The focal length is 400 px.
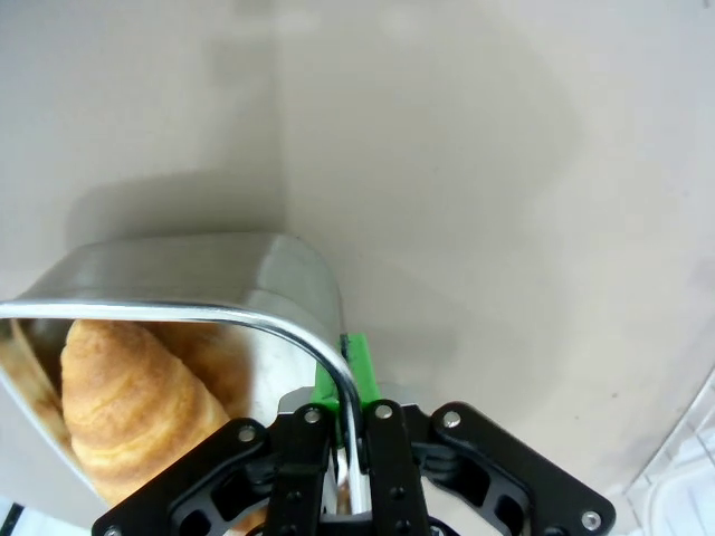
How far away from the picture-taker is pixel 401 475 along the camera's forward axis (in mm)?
83

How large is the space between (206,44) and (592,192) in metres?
0.151

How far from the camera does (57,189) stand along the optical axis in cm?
13.8

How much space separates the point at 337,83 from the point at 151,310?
0.090m

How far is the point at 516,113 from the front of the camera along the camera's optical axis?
0.410ft

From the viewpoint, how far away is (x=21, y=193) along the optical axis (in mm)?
138

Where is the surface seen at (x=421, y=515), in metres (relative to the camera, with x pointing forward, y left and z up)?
(0.071, -0.013, -0.048)

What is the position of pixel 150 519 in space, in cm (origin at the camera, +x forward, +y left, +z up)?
(6.8, 4.5, -5.2)

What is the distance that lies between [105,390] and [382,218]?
121 millimetres

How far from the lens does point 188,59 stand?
0.116 metres

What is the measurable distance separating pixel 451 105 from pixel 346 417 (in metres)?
0.105

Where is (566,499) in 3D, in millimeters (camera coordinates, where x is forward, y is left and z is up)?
(71, -46, -49)

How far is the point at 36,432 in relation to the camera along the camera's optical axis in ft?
0.796

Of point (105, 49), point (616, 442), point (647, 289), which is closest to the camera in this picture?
point (105, 49)

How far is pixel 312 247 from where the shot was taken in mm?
151

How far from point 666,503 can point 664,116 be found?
9.81 inches

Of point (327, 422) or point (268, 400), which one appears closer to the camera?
point (327, 422)

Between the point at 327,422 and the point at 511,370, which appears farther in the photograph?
the point at 511,370

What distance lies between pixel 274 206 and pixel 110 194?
0.070 metres

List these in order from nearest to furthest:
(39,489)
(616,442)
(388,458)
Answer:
(388,458) → (616,442) → (39,489)

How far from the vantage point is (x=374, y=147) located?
13.3 centimetres

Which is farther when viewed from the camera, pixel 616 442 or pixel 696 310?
pixel 616 442

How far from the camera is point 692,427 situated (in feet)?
0.726
